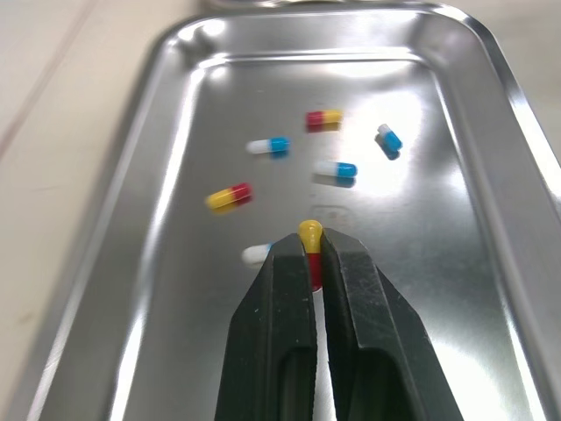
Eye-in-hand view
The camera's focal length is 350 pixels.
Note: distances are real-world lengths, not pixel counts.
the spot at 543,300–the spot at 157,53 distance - 24.0 cm
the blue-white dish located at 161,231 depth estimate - blue-white dish not found
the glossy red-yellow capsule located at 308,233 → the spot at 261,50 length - 18.6 cm
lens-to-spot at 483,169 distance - 17.1 cm
